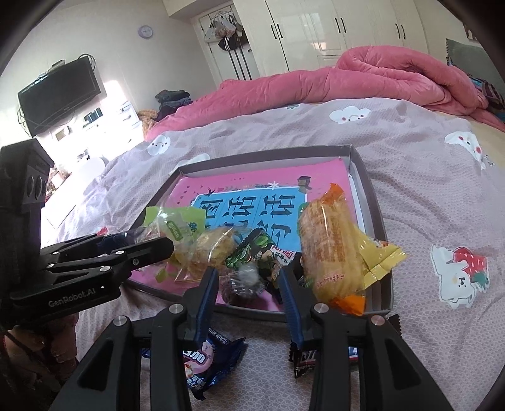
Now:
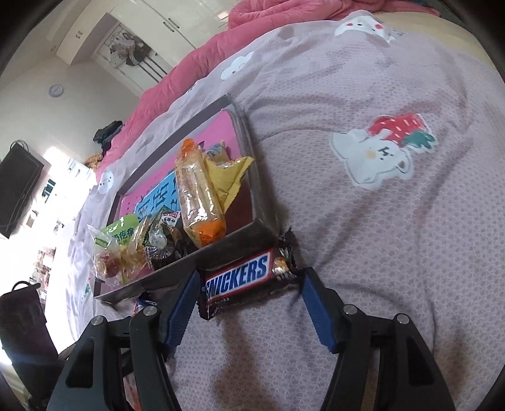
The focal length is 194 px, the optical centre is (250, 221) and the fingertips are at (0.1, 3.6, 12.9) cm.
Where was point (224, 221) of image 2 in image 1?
[363, 298]
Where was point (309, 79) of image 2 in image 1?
[425, 180]
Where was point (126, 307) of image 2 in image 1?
[149, 303]
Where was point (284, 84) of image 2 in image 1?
[407, 173]
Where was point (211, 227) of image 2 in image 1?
[356, 299]
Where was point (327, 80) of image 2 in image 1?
[439, 191]
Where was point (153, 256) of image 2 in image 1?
[238, 290]
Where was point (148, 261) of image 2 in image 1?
[224, 288]
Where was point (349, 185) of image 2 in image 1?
[437, 297]
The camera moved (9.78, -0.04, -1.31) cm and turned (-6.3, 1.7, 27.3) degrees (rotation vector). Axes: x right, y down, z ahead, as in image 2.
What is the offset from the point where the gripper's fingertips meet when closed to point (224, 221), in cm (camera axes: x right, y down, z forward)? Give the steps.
Same point in image 1: (363, 298)
Lens distortion: too large to triangulate
Depth by eye ≈ 11.9 cm
Right of the camera = (x - centre x) × depth / focal length = (224 - 250) × 11.9 / 194 = -1.6 cm
Down from the camera = (y - centre y) × depth / focal length = (221 - 221) × 11.9 / 194 = 0.0 cm
Offset = (right, down, depth) - fingertips = (-1.6, 0.0, 11.9) - (0.1, 3.6, 12.9) = (-1.7, -3.6, -1.0) cm
Between the fingers? no
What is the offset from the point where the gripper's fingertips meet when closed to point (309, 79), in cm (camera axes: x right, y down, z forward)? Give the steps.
Same point in image 1: (425, 180)
Lens distortion: too large to triangulate
Depth by eye ≈ 17.1 cm
Right of the camera ≈ 6.7 cm
Down from the camera ≈ -16.1 cm
Offset = (right, down, depth) - fingertips = (6.7, -16.1, 17.1) - (0.1, 3.6, 12.9) = (6.6, -19.7, 4.2) cm
Between the fingers? no
